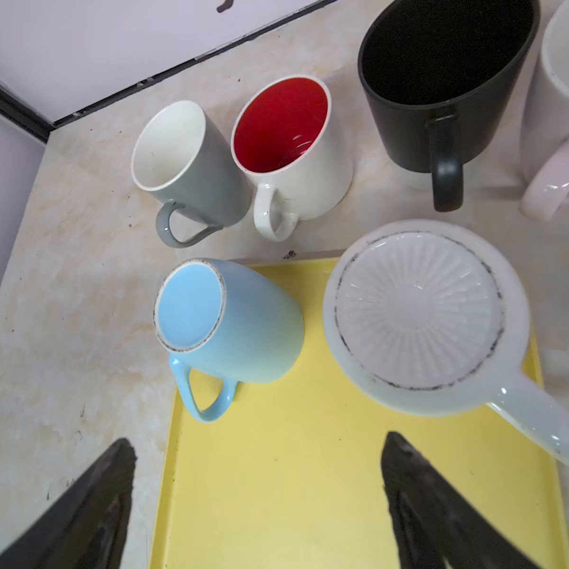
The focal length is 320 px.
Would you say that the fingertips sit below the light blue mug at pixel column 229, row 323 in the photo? Yes.
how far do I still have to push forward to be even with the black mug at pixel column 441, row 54 Approximately 19.4 cm.
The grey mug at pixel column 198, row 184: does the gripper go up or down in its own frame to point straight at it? For pointing at the grey mug at pixel column 198, row 184, the required vertical shift in gripper coordinates is up.
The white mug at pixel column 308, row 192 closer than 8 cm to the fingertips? no
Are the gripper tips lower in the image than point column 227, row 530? No.
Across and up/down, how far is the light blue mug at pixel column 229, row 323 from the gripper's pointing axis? It's 1.4 cm left and 2.4 cm down in the gripper's frame.
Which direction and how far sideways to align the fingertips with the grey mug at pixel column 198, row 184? Maybe 4.4 cm left.
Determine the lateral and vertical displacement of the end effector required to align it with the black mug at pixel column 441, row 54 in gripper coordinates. The sideways and vertical offset from the gripper's axis to the black mug at pixel column 441, row 54 is 13.0 cm right and 11.3 cm up.
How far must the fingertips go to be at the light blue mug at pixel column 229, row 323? The gap is 9.9 cm.
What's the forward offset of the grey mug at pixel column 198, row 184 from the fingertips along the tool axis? Around 20.4 cm to go.
